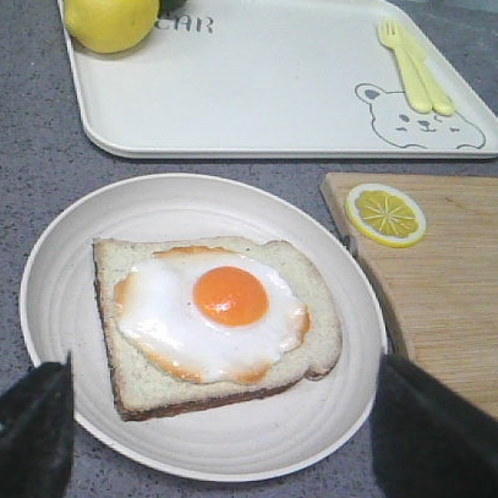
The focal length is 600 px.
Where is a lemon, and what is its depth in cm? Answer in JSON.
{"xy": [111, 14], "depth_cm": 46.3}
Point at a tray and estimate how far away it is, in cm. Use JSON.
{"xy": [280, 76], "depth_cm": 55.6}
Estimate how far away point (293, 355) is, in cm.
32.4
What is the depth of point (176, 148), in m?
0.428
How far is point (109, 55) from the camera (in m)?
0.502
